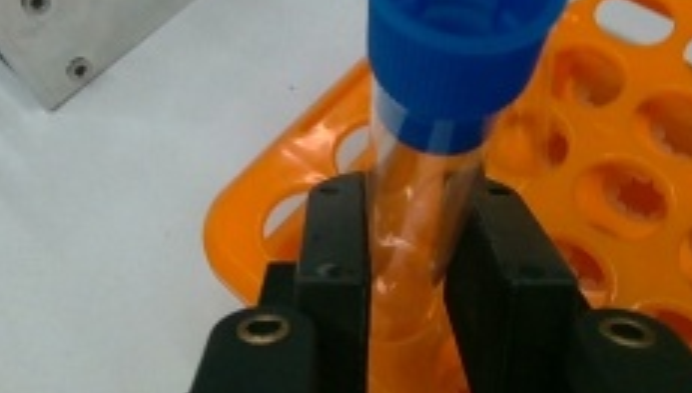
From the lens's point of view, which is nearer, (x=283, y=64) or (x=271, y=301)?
(x=271, y=301)

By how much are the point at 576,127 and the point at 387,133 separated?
87 mm

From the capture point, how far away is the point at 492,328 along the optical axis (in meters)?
0.076

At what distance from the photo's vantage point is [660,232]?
125mm

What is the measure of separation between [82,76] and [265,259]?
0.425 ft

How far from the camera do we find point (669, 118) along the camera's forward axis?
5.54 inches

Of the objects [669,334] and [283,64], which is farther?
[283,64]

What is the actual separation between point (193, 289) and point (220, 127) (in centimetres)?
5.5

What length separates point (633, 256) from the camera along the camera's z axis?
12.3cm

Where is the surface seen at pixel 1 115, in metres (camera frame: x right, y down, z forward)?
(-0.118, -0.028, 0.221)

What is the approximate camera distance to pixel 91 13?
0.209 meters

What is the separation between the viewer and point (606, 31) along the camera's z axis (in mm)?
151

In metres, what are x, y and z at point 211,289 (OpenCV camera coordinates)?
(-0.037, 0.026, 0.182)

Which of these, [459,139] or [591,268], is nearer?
[459,139]

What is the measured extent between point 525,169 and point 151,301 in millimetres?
108

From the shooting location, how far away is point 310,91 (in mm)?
213

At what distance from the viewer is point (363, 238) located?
8.2cm

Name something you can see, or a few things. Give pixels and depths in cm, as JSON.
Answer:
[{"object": "blue cap", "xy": [456, 43], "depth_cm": 5.0}]
